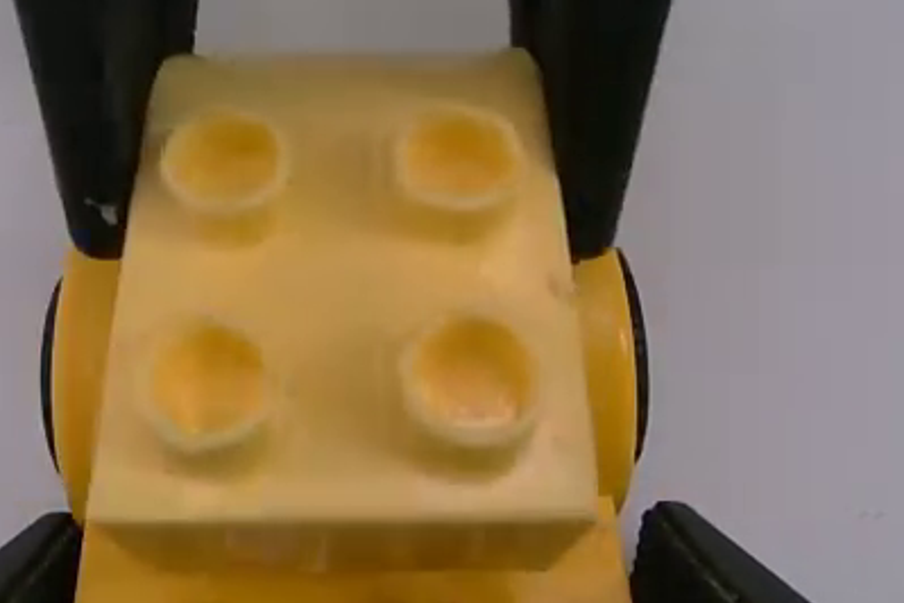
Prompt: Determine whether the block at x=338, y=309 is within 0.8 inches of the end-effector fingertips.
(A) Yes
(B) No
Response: (B)

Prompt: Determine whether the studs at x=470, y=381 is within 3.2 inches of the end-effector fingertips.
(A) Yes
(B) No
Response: (A)

